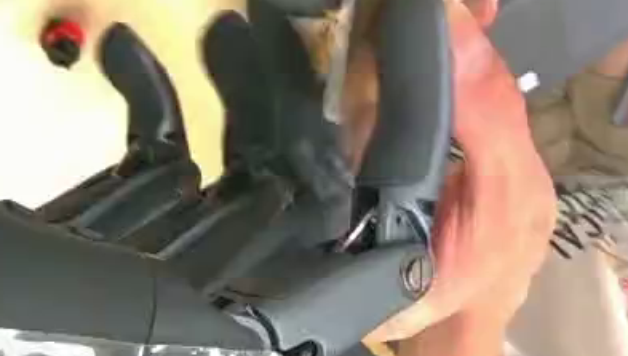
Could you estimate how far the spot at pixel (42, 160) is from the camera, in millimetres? about 448 mm
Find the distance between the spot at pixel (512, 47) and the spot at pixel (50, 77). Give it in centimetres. about 32 cm
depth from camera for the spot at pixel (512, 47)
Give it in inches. about 20 in
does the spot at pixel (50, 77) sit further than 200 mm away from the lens yes
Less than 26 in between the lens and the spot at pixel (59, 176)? yes
